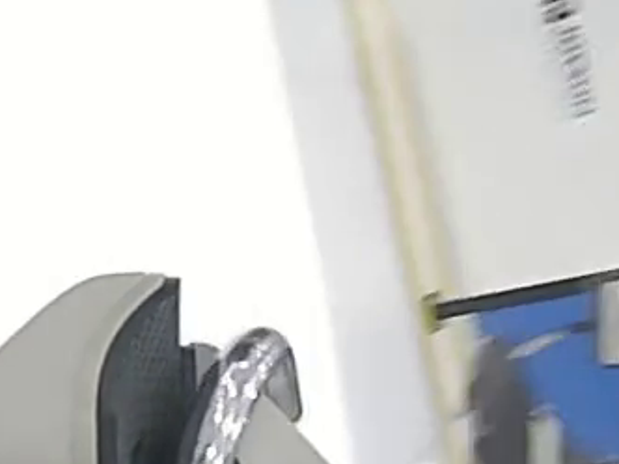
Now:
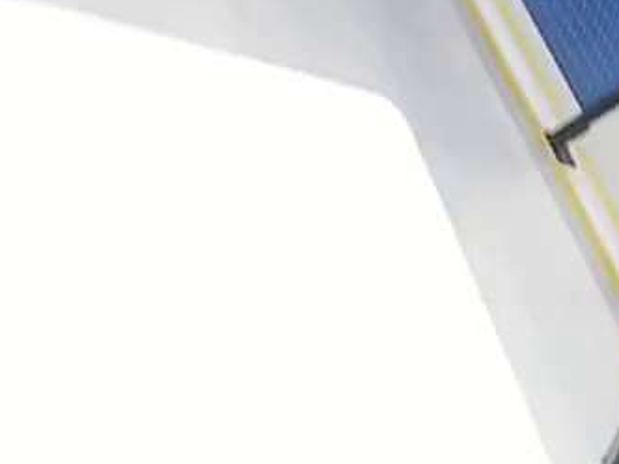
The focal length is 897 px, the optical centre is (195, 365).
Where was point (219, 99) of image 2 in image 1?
out of view
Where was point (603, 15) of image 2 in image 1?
out of view
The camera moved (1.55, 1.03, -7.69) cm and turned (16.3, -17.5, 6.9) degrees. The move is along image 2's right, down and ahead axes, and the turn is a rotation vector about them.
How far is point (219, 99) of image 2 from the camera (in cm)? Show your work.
Same point in image 1: out of view, so can't triangulate
Depth by eye ≈ 55.6 cm
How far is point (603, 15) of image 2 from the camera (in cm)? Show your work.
Same point in image 1: out of view, so can't triangulate
Depth by eye ≈ 286.3 cm
